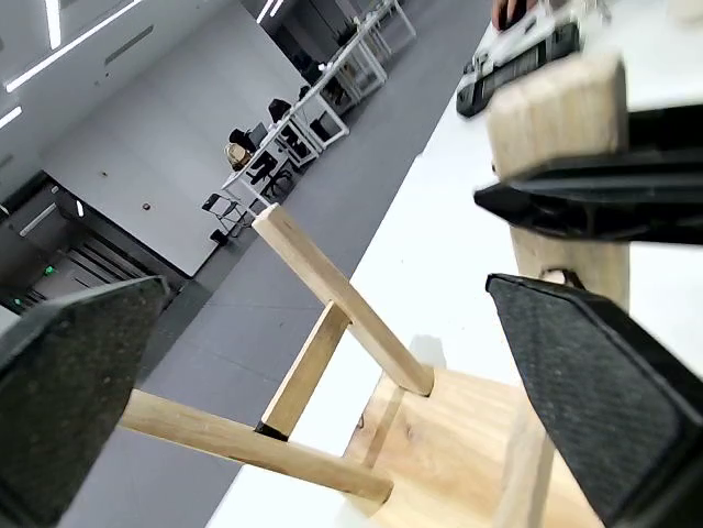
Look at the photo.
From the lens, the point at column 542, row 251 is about 136 mm away.
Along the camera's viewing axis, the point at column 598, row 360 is 57 mm out.
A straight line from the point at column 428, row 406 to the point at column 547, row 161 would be 271 mm long.
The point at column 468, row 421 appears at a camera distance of 291 mm.
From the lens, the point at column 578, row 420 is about 63 mm away.
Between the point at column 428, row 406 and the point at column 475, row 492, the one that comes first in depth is the point at column 475, row 492.
